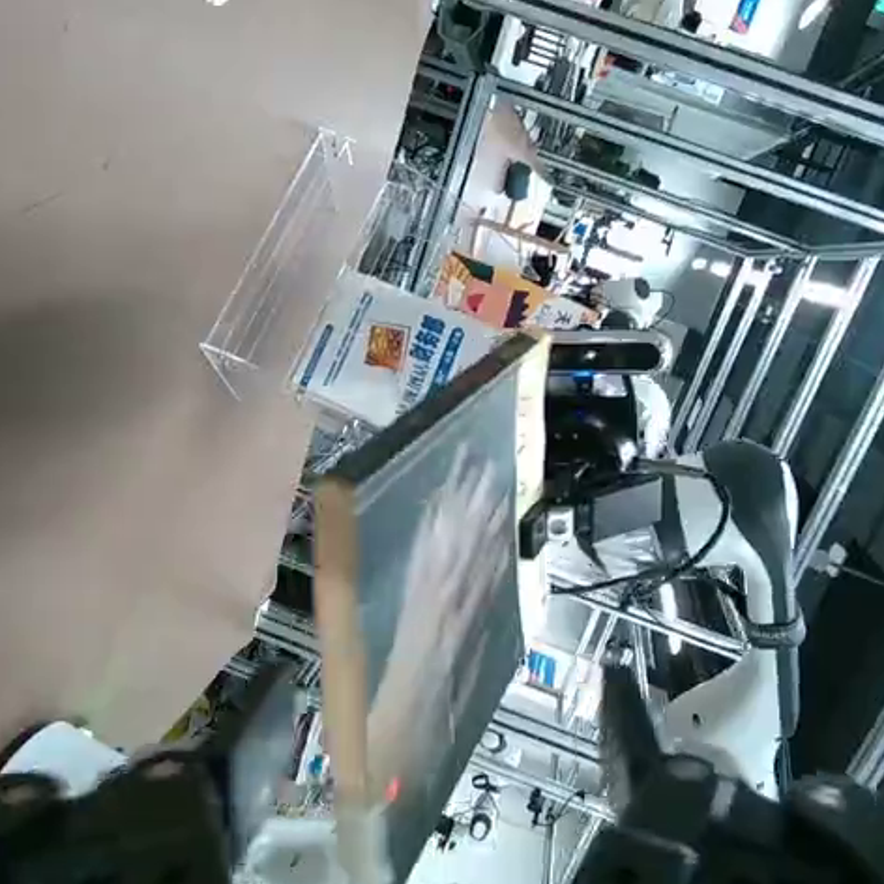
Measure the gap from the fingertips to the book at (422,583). 9.6 centimeters
